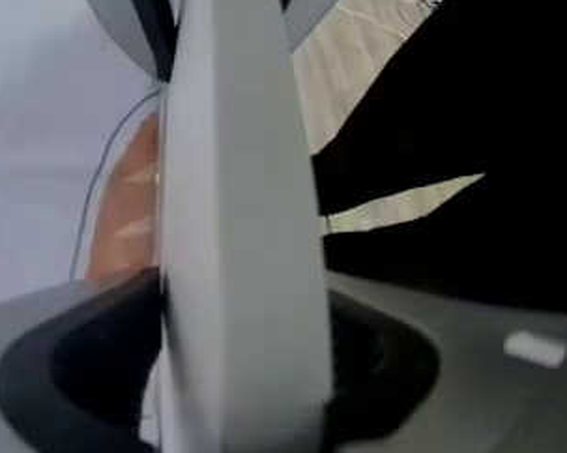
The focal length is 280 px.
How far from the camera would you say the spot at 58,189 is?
roughly 9.7 cm
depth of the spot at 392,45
roughly 130.6 cm
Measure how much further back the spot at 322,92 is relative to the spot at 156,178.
roughly 96.3 cm
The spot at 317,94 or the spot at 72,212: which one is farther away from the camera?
the spot at 317,94
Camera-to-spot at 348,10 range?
roughly 123.0 cm
